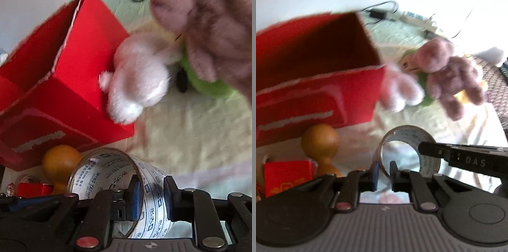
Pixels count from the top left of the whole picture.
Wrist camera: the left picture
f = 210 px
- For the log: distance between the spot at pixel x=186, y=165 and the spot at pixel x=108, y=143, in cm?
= 11
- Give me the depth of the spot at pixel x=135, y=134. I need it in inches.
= 10
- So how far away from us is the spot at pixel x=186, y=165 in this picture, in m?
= 0.20
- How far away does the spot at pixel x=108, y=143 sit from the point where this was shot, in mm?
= 271
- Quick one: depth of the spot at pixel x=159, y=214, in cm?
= 12
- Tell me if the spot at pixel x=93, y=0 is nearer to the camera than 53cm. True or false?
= true
